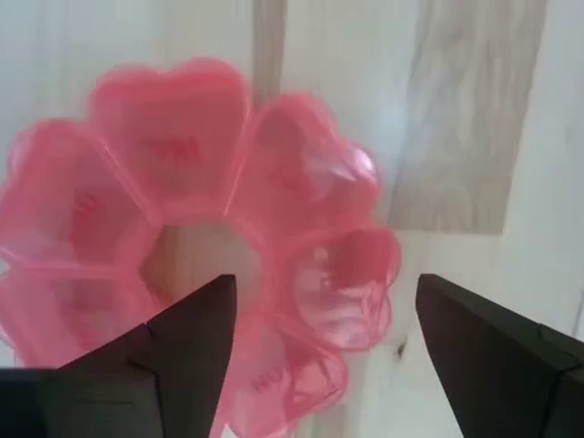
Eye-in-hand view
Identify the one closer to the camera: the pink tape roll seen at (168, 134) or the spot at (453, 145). pink tape roll seen at (168, 134)
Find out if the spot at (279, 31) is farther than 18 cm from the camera Nope.
